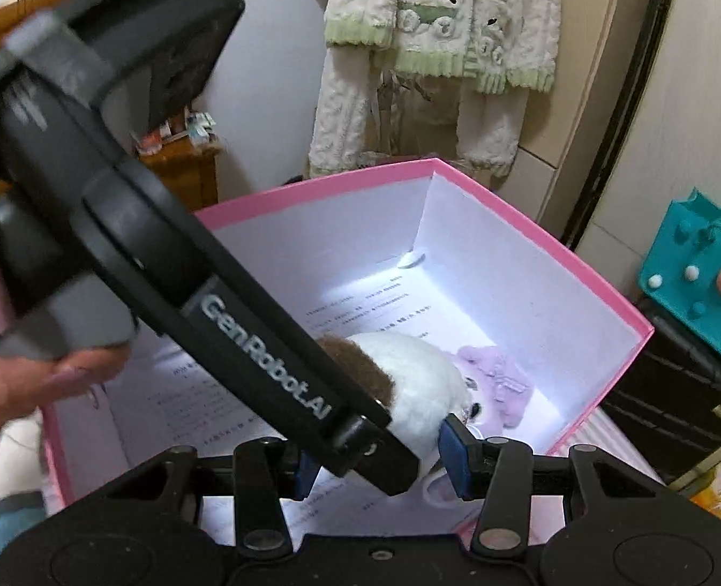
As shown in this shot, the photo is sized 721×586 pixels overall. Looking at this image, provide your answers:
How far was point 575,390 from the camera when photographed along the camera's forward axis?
24.6cm

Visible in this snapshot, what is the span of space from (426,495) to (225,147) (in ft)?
4.439

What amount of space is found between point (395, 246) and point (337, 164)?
1.968 feet

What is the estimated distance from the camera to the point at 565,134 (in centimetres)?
91.3

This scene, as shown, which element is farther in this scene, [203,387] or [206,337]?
[203,387]

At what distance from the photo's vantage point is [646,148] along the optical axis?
66.1 cm

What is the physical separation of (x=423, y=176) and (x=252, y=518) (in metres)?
0.285

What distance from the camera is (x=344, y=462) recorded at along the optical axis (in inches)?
3.40

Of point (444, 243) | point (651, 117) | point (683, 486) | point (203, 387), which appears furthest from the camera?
point (683, 486)

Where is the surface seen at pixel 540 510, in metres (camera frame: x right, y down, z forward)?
(0.116, 0.139, 0.212)

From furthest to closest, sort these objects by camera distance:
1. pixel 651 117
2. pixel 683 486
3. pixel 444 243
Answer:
1. pixel 683 486
2. pixel 651 117
3. pixel 444 243

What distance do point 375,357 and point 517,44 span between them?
92.8 cm

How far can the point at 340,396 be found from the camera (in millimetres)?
87

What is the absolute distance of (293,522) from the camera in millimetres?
195

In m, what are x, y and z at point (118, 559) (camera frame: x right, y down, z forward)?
(-0.037, 0.038, 0.041)

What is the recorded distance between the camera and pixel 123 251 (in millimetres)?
68

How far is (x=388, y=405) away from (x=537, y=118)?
3.595 ft

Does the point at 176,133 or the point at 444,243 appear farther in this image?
the point at 176,133

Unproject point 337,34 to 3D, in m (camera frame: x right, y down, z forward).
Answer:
(-0.049, -0.485, 0.632)

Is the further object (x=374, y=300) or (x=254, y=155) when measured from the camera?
(x=254, y=155)

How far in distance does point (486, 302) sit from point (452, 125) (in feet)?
3.375

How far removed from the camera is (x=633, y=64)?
45.6 centimetres

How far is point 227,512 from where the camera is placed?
19.3 cm
